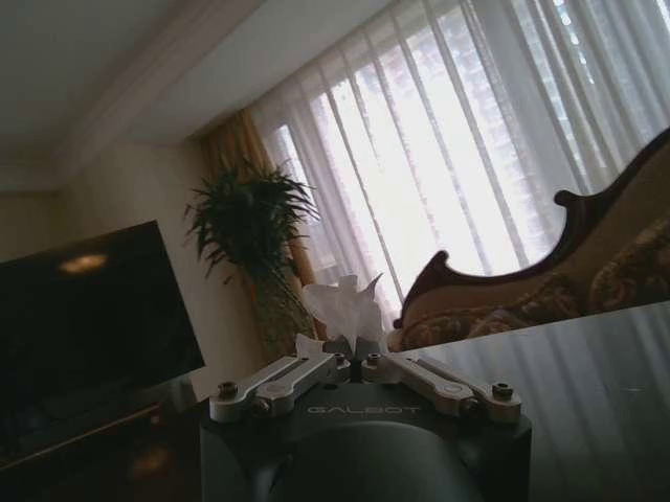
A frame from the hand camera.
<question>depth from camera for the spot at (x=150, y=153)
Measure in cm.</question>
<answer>274.2 cm</answer>
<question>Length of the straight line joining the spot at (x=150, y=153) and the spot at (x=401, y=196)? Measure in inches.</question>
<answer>66.6 in</answer>
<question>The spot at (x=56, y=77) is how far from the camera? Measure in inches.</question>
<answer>83.8 in</answer>
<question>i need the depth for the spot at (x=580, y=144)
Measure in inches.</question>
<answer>77.9 in</answer>
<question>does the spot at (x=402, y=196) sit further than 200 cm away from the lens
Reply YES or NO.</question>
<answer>YES</answer>
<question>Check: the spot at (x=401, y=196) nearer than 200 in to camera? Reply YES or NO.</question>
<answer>YES</answer>
